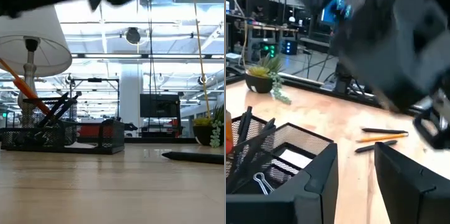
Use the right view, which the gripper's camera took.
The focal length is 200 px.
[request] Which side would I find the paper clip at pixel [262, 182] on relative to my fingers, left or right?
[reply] left
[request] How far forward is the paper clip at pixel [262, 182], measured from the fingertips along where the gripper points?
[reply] 10.9 centimetres
